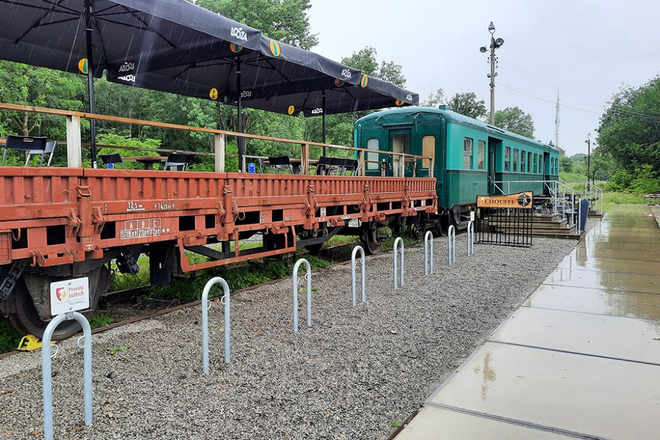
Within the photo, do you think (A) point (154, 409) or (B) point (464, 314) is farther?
(B) point (464, 314)

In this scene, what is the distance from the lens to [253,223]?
6426 millimetres

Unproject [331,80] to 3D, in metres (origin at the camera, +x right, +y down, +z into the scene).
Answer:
(0.03, -2.87, 10.38)

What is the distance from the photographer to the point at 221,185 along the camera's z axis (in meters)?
5.73

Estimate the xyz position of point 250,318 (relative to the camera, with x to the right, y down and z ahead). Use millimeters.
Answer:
(-900, 1112, 5703)

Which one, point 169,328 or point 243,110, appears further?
point 243,110

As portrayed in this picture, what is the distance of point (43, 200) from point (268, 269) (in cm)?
442

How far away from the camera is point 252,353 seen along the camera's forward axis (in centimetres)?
455

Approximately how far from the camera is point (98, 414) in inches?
133

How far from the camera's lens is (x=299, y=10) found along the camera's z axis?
27.3 m

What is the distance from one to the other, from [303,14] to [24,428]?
28403mm

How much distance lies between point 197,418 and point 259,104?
973 centimetres

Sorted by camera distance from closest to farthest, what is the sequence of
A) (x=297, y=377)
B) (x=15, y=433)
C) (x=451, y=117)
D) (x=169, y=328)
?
(x=15, y=433)
(x=297, y=377)
(x=169, y=328)
(x=451, y=117)

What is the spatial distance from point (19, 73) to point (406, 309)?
59.3ft

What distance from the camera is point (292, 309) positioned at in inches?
239

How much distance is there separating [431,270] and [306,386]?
5.05 meters

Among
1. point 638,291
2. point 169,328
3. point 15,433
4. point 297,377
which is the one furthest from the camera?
point 638,291

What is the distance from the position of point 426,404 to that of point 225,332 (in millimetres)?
1772

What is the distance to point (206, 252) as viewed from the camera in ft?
19.3

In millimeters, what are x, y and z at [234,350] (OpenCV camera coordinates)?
(-878, 1204, 4645)

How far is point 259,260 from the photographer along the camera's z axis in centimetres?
843

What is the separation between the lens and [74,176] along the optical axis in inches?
166

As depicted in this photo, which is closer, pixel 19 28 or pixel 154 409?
pixel 154 409
